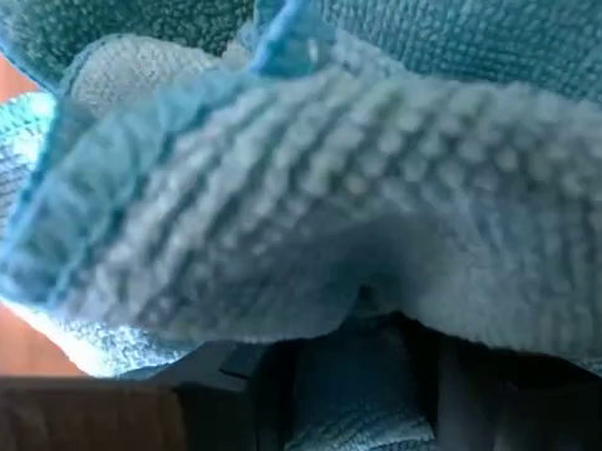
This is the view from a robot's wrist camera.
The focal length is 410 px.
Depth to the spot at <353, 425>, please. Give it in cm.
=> 9 cm.
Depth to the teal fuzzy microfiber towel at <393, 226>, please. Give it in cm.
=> 6 cm.
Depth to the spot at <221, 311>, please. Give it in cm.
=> 6 cm.
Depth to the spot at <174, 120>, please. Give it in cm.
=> 6 cm.
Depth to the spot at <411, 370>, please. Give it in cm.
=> 9 cm.
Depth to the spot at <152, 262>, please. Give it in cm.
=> 5 cm.
